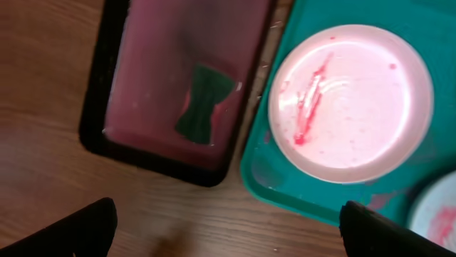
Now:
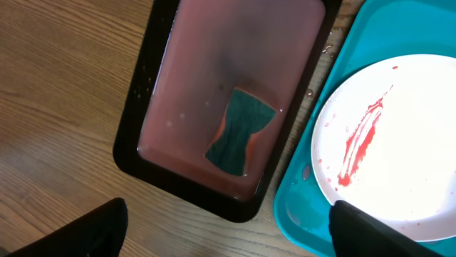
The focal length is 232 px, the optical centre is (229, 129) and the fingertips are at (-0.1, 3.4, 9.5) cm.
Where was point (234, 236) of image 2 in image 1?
[207, 205]
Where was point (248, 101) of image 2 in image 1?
[209, 74]
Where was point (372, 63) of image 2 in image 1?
[314, 35]
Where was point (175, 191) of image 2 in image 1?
[147, 169]
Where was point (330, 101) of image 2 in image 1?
[282, 70]
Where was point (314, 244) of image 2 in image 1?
[280, 200]
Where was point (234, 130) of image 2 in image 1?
[199, 102]
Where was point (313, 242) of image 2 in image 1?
[278, 198]
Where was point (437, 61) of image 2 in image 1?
[364, 30]
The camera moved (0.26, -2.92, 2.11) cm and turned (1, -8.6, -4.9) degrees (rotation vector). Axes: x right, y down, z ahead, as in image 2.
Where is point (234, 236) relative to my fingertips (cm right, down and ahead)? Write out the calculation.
In image 1: (207, 205)
Lens distortion: small
Without the rotation = (207, 205) rotated by (-1, 8.6, 4.9) degrees = (235, 208)
Shift in y = 208 − 236 = -28 px
Pixels from centre = 208 − 129 = 79 px
Depth = (focal length × move down − pixels from centre × move ahead) ÷ shift = (232 × (-2.92) − 79 × 2.11) ÷ (-28) = (-677.44 − 166.69) ÷ (-28) = -844.13 ÷ (-28) = 30.1 cm
Right of the camera = (x − centre x) × depth ÷ focal length = (234 − 229) × 30.1 ÷ 232 = 0.6 cm
Down from the camera = (y − centre y) × depth ÷ focal length = (236 − 129) × 30.1 ÷ 232 = 13.9 cm
Offset = (right, down, depth) − fingertips = (0.6, 13.9, 30.1) − (-0.1, 3.4, 9.5) = (0.7, 10.5, 20.6) cm
Between the fingers? no
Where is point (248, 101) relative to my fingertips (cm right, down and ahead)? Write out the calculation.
In image 1: (209, 74)
Lens distortion: small
Without the rotation = (209, 74) rotated by (-1, 8.6, 4.9) degrees = (248, 78)
Shift in y = 78 − 101 = -23 px
Pixels from centre = 78 − 129 = -51 px
Depth = (focal length × move down − pixels from centre × move ahead) ÷ shift = (232 × (-2.92) − (-51) × 2.11) ÷ (-23) = (-677.44 − (-107.61)) ÷ (-23) = -569.83 ÷ (-23) = 24.8 cm
Right of the camera = (x − centre x) × depth ÷ focal length = (248 − 229) × 24.8 ÷ 232 = 2.0 cm
Down from the camera = (y − centre y) × depth ÷ focal length = (101 − 129) × 24.8 ÷ 232 = -3.0 cm
Offset = (right, down, depth) − fingertips = (2.0, -3.0, 24.8) − (-0.1, 3.4, 9.5) = (2.1, -6.4, 15.3) cm
Between the fingers? no
